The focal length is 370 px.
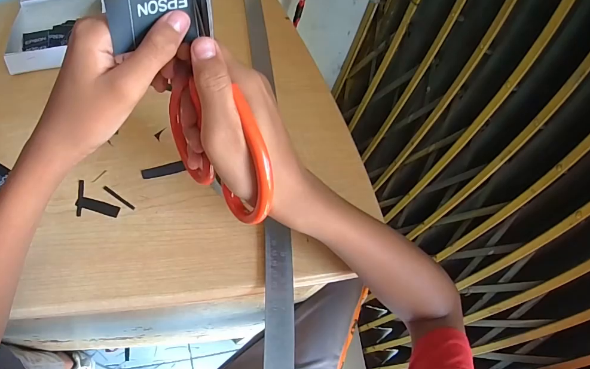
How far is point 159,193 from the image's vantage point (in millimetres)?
337

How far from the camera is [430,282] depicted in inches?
12.54

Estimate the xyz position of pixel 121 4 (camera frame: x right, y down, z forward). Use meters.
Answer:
(-0.087, -0.105, 0.172)

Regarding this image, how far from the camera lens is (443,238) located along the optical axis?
33.31 inches

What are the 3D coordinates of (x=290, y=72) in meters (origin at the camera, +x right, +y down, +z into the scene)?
(0.001, -0.148, 0.475)

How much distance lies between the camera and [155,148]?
363mm

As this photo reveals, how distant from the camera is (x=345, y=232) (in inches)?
10.71

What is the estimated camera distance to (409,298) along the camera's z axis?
1.036ft

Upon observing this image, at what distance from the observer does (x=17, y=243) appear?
7.97 inches

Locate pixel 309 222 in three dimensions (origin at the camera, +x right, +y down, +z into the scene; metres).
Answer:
(0.010, 0.026, 0.258)

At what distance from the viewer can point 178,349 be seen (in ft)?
2.994

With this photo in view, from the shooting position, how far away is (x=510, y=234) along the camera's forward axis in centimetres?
59.8

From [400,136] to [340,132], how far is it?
463mm
